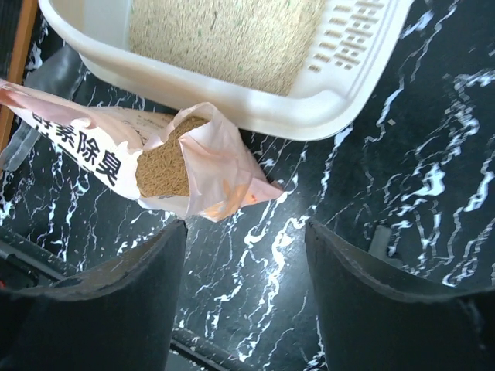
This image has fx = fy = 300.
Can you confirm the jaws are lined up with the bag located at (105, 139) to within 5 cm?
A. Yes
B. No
B
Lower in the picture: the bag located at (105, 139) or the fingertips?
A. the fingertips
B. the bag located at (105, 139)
A
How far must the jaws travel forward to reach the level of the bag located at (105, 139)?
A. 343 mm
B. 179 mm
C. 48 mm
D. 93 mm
D
